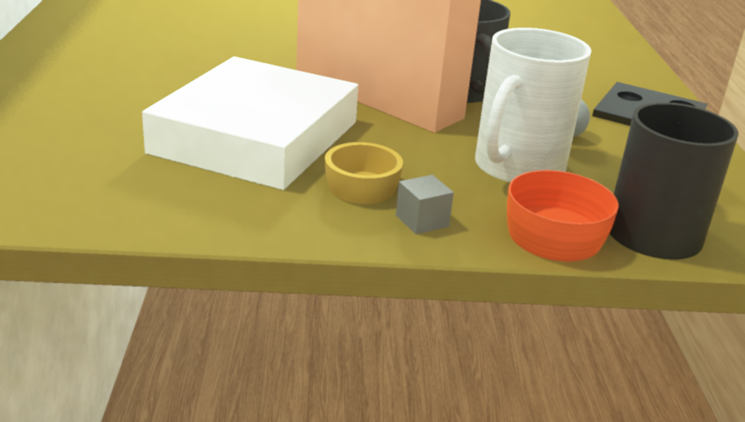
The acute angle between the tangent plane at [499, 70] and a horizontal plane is 90 deg.
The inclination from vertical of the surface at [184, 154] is 0 deg.
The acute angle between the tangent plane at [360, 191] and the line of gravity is 10 deg.
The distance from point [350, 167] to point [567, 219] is 7.2 in.
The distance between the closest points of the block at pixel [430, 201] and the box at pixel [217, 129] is 3.7 in.
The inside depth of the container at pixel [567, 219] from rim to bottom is 1.2 in.
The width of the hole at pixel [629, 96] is 1.0 in.
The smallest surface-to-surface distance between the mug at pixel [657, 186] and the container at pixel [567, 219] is 0.2 in.
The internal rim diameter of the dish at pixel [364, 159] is 2.1 in.
